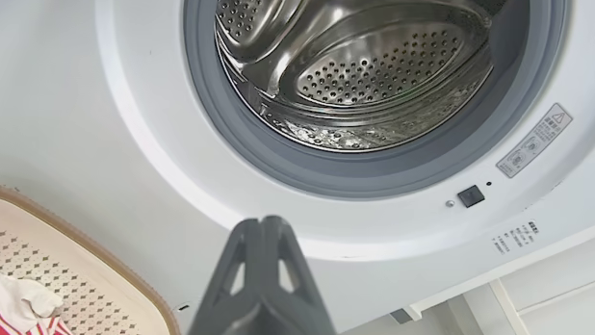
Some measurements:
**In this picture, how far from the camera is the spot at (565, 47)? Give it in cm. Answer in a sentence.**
In camera coordinates, the spot at (565, 47) has a depth of 43.9cm.

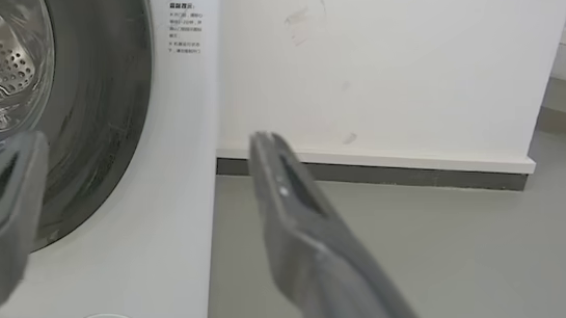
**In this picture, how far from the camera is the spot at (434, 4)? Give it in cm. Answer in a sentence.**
In camera coordinates, the spot at (434, 4) has a depth of 108.4cm.

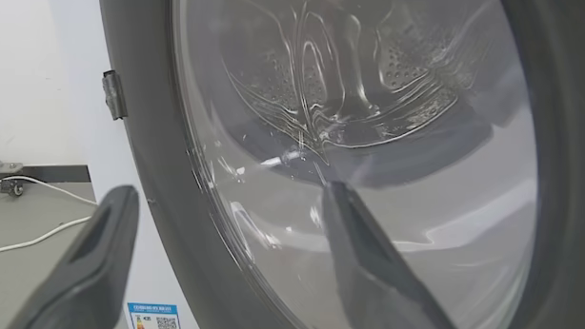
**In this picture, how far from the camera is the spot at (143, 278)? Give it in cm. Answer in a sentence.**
In camera coordinates, the spot at (143, 278) has a depth of 58.5cm.

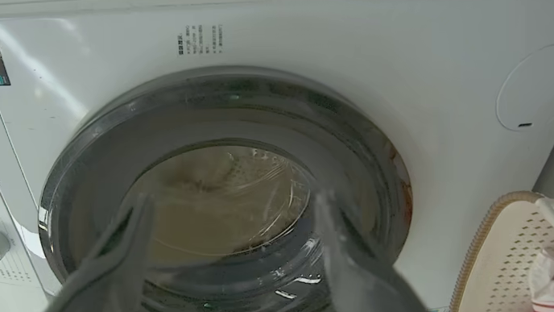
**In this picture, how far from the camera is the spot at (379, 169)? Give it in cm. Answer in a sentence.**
In camera coordinates, the spot at (379, 169) has a depth of 49.4cm.

